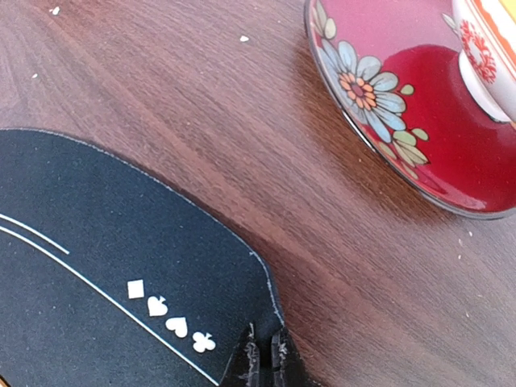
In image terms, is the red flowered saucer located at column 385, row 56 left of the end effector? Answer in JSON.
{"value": false}

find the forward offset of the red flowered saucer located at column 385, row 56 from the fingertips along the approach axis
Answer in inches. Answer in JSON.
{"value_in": 2.4}

